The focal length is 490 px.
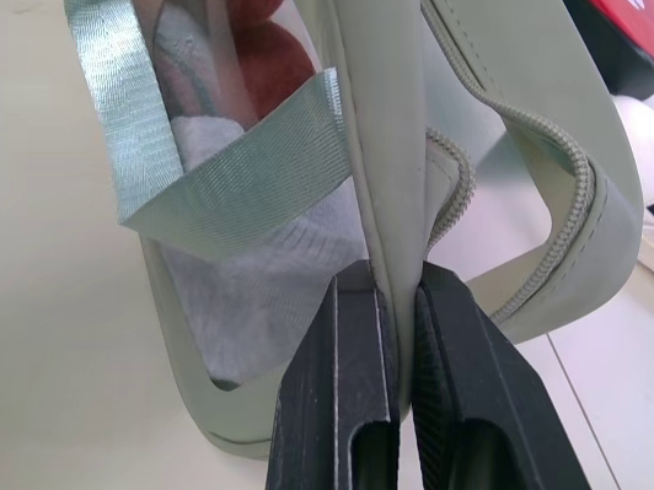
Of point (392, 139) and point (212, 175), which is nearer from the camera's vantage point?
point (392, 139)

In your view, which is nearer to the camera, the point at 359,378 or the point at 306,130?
the point at 359,378

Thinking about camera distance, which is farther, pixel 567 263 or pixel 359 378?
pixel 567 263

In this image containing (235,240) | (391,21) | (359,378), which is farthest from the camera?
(235,240)

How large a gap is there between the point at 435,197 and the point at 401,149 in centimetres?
1.3

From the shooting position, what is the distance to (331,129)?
3.48 inches

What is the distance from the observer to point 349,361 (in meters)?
0.063

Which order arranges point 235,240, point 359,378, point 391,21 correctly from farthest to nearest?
point 235,240, point 391,21, point 359,378

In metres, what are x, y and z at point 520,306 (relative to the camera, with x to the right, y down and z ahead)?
(0.042, 0.013, 0.103)

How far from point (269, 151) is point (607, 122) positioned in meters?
0.078

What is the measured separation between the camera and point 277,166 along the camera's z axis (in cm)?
10.3

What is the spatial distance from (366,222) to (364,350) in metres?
0.023

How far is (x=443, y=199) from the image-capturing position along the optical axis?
0.297ft

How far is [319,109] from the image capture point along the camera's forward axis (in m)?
0.088

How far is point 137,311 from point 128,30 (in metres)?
0.099

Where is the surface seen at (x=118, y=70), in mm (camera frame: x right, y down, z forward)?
(-67, -56, 157)

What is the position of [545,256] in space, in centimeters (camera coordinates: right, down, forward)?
(4.5, 0.2, 9.9)

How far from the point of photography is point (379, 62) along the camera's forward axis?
83 millimetres

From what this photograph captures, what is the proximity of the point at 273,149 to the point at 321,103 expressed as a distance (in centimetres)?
1.7

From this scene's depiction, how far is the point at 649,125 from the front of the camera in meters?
0.337

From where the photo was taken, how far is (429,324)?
0.227 ft

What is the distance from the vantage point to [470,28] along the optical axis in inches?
4.50

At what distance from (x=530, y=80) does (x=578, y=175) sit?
29mm
